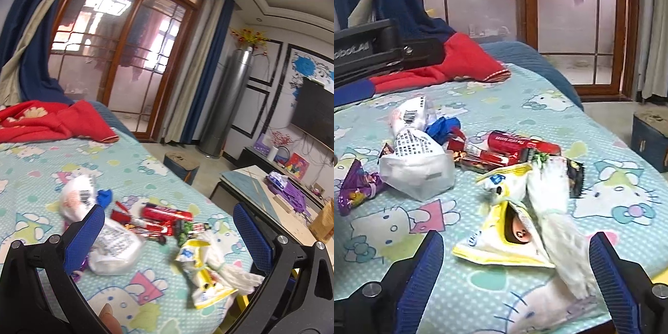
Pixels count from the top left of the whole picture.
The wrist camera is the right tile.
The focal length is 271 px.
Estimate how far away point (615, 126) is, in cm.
169.4
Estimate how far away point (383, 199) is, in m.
0.290
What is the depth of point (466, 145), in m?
0.348
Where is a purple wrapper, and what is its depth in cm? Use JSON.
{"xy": [356, 186], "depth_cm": 27.1}
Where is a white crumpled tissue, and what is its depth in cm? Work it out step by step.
Location: (562, 228)
Opposite edges: (540, 236), (577, 225)
Size in pixels = √((577 - 540)² + (236 - 225)²) = 39 px
Actual size ≈ 3.0 cm
Depth = focal length × actual size / size in pixels = 271 × 3.0 / 39 = 20.8 cm
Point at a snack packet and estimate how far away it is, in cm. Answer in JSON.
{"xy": [506, 241], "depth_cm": 21.0}
